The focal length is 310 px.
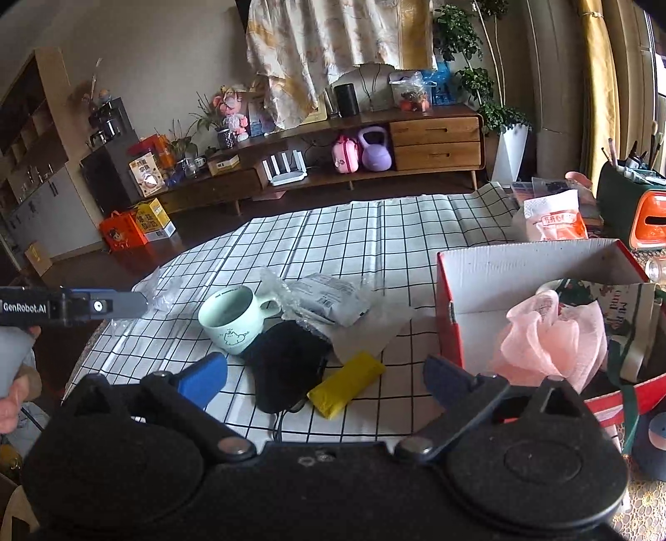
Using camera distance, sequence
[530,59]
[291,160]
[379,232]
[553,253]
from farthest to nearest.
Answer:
[291,160]
[530,59]
[379,232]
[553,253]

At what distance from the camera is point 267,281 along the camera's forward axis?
0.407 metres

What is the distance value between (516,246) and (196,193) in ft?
6.802

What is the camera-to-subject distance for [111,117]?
70.05 inches

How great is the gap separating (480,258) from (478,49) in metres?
1.564

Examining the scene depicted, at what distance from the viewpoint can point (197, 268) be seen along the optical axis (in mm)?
656

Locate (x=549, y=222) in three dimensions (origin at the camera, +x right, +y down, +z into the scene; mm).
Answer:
(341, -93, 380)

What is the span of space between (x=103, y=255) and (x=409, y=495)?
3089 mm

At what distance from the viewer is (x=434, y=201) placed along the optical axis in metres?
0.635

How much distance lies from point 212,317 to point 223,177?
1.664m

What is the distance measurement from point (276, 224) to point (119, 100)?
2.356m

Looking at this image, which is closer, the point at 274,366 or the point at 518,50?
the point at 274,366

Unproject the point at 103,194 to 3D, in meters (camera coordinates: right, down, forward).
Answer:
(-1.899, -0.755, 2.058)

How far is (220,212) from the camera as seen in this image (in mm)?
2158

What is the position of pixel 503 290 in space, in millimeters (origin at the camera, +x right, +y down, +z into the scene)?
(227, 9, 353)

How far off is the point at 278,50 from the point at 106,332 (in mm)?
1735

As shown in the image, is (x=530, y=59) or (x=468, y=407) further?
(x=530, y=59)

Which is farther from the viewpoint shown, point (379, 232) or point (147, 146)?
point (147, 146)

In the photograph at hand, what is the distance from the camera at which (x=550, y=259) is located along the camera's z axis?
31.4cm

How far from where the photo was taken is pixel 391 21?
48.48 inches

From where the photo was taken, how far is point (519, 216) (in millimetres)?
432

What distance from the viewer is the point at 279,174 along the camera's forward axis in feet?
6.202

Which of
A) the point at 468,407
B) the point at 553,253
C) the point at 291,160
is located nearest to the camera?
the point at 468,407
